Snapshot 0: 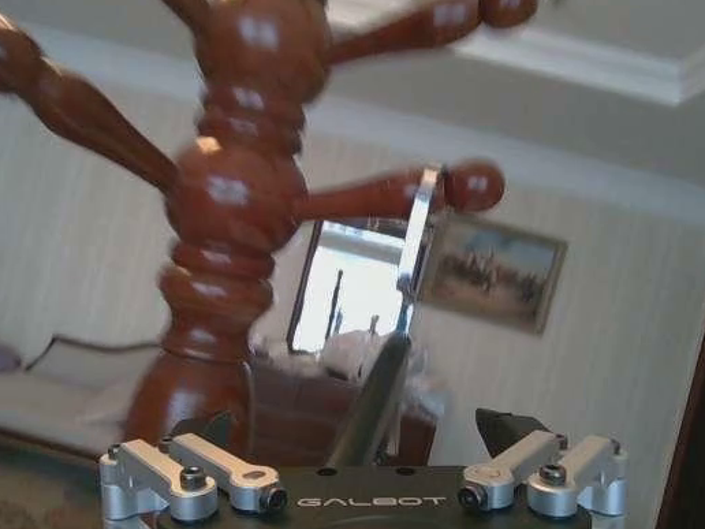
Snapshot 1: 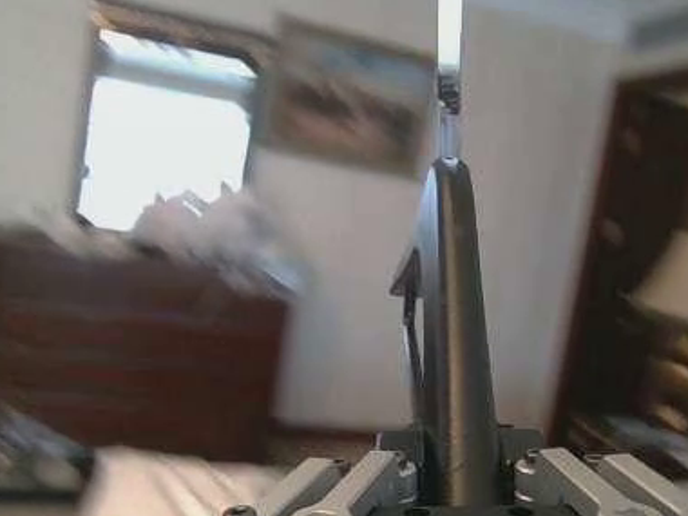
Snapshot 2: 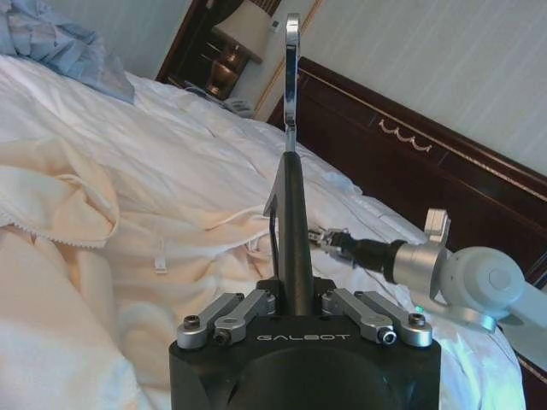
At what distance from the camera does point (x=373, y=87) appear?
211 cm.
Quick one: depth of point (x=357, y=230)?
99 cm.
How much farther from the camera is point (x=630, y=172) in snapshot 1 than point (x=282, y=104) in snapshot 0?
332 cm.
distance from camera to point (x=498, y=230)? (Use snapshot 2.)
161 cm.
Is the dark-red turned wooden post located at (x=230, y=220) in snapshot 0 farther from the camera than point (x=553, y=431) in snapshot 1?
No.
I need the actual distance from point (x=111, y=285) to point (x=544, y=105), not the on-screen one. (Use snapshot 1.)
228 cm.
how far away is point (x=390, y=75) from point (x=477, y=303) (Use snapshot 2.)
196 cm.
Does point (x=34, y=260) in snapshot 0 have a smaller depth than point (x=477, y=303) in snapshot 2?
No.
